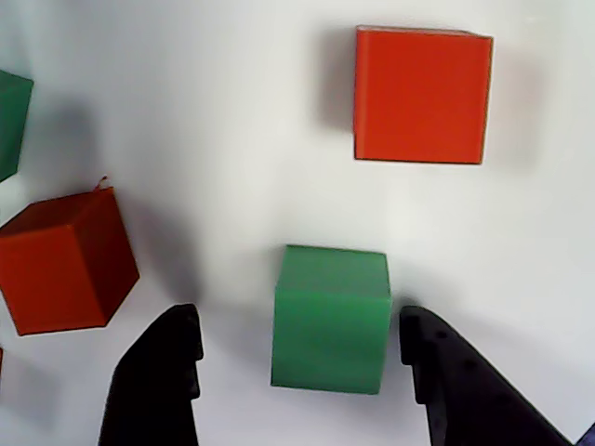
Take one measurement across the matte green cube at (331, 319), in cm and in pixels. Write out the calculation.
True span ≈ 3.0 cm
Edges: (325, 389), (338, 249)
Span in pixels = sqrt((338 - 325)^2 + (389 - 249)^2) = 141 px
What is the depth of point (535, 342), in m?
0.11
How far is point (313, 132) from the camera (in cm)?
9.9
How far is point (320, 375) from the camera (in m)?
0.10
